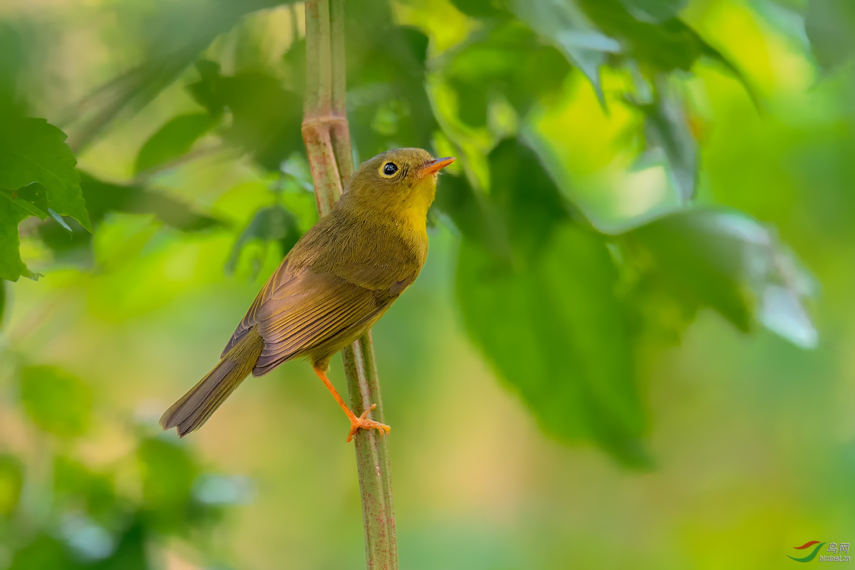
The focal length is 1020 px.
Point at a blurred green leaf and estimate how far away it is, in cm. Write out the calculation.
Pixel: (551, 311)
Opposite edges: (490, 155), (626, 462)
Size in the image = sqrt((626 - 490)^2 + (462 - 155)^2) = 336 px
Physical size ≈ 11.6 cm
Depth = focal length * physical size / size in the image = 1020 * 11.6 / 336 = 35.2 cm
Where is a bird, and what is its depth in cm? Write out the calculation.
Pixel: (329, 285)
Opposite edges: (183, 436), (447, 156)
Size in the image = sqrt((447 - 183)^2 + (436 - 156)^2) = 385 px
Physical size ≈ 11.2 cm
Depth = focal length * physical size / size in the image = 1020 * 11.2 / 385 = 29.7 cm
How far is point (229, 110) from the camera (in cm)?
30.4
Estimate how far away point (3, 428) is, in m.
0.425
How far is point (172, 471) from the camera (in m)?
0.390
